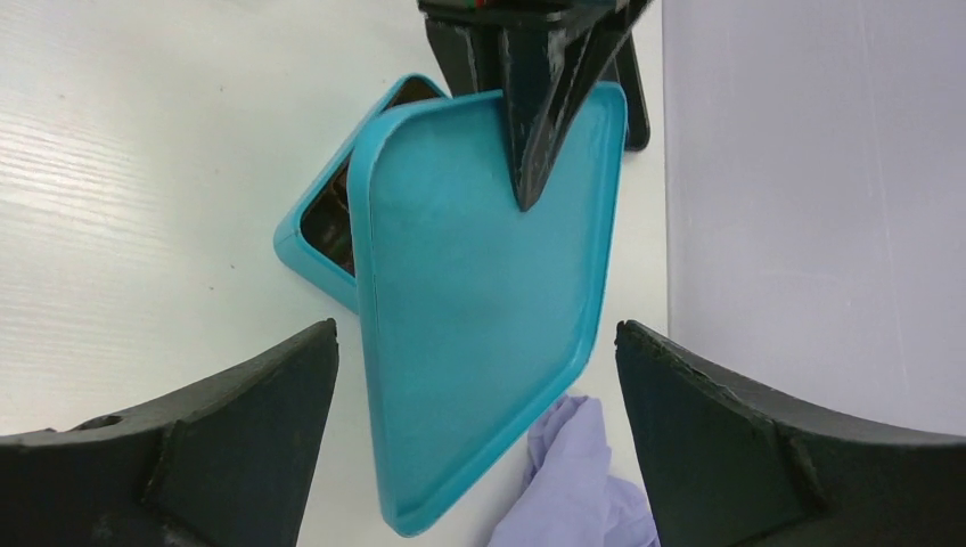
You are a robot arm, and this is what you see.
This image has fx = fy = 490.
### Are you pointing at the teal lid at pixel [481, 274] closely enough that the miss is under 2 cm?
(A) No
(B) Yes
A

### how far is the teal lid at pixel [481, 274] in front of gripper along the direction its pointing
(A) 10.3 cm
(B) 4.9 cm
B

